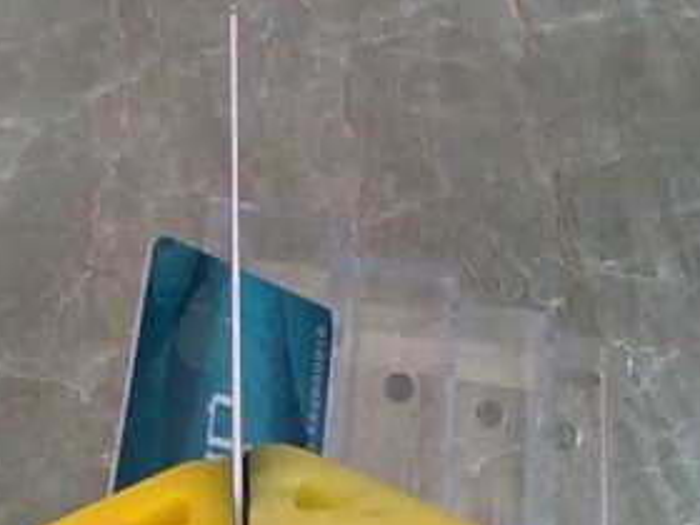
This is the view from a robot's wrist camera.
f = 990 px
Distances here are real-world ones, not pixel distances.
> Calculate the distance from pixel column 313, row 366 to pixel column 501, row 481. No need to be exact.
roughly 9 centimeters
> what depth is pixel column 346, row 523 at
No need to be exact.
Around 8 centimeters.
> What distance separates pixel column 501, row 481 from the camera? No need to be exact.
It's roughly 26 centimeters from the lens.
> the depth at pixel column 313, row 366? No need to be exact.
18 centimeters from the camera.
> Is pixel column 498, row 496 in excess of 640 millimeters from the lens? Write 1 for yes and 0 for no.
0
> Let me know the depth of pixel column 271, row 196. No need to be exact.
Looks like 27 centimeters.
